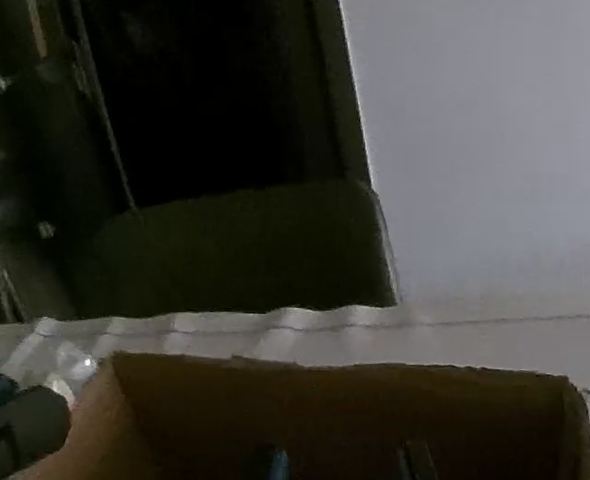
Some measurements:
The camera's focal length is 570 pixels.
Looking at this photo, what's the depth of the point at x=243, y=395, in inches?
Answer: 10.2 in.
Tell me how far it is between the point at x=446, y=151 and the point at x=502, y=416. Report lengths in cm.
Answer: 109.6 cm.
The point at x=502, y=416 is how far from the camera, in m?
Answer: 0.212 m.
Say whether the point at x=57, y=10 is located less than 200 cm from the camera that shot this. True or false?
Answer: True.
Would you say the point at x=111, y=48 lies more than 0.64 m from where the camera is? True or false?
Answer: True.
